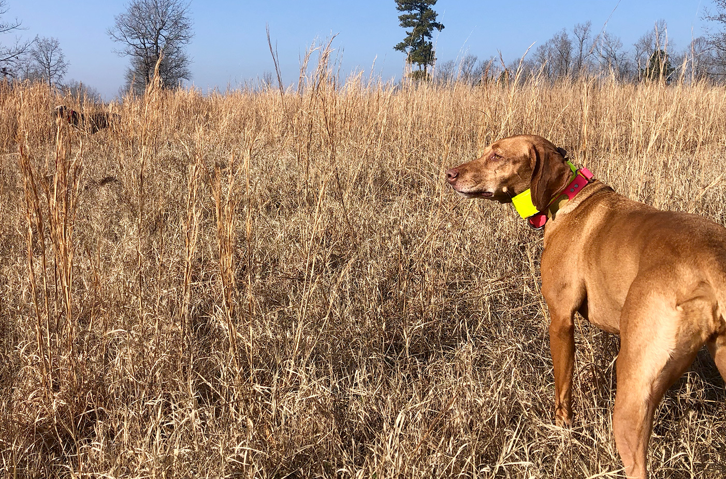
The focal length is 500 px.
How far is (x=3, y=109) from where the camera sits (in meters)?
7.08

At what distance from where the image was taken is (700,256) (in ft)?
4.51

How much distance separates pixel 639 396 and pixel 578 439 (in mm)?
726

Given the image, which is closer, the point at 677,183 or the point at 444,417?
the point at 444,417

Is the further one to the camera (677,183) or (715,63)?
(715,63)

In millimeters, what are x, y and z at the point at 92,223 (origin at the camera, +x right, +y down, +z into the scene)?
(-2287, -135, 4291)

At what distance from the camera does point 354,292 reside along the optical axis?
3.20m

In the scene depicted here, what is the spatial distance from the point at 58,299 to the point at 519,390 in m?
2.05

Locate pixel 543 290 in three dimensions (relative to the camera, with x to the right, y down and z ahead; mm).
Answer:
(799, 226, 2155)

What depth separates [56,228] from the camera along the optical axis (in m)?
2.07

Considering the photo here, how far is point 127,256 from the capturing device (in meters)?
3.52

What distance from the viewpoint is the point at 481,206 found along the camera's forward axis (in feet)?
13.7

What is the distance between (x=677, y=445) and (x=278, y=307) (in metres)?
2.11

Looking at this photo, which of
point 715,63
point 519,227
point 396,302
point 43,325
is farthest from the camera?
point 715,63

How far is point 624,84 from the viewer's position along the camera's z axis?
8970 mm

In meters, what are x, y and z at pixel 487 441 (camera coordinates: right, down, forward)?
(0.49, 0.80, 1.93)

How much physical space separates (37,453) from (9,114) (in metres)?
7.24

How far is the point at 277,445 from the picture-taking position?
186cm

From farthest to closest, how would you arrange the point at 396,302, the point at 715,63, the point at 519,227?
the point at 715,63
the point at 519,227
the point at 396,302

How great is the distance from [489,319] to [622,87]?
291 inches

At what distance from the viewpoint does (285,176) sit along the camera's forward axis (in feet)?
17.3

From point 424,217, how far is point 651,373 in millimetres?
2955

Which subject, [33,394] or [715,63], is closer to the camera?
[33,394]
